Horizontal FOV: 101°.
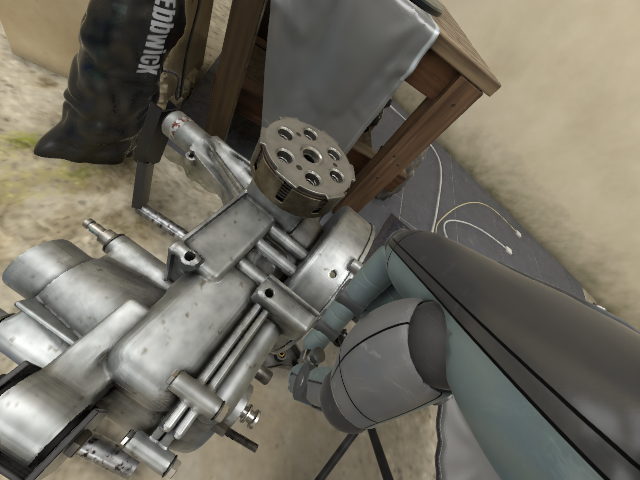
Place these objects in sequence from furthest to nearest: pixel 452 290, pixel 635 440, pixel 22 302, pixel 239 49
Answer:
pixel 239 49 → pixel 22 302 → pixel 452 290 → pixel 635 440

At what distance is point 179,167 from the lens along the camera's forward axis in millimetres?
649

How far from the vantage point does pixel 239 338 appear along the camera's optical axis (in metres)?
0.247

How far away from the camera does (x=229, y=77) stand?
0.522m

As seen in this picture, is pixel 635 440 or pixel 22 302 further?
pixel 22 302

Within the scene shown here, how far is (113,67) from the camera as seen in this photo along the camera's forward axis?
432 millimetres

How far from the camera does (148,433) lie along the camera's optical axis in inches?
8.44

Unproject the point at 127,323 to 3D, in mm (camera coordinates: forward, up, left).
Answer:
(210, -66, 153)

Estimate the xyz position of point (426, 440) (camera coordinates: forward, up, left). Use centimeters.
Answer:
(61.7, -46.9, -24.9)

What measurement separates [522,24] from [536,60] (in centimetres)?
17.1

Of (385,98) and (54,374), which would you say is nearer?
(54,374)

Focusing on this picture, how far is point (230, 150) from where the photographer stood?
17.28 inches

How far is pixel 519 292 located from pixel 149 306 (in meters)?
0.281

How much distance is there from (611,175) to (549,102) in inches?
19.26

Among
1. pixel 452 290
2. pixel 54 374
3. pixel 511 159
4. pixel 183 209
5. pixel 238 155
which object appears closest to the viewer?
pixel 452 290

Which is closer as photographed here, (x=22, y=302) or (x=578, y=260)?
(x=22, y=302)

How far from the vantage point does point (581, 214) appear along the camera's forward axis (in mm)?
1472

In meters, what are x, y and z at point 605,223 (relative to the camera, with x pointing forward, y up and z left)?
(1.442, 0.090, -1.561)

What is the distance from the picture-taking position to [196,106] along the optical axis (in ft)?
2.506

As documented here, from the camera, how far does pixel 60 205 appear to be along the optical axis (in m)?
0.485

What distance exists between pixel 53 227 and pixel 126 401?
1.419ft

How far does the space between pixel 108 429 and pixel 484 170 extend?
1901 millimetres

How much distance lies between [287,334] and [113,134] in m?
0.538
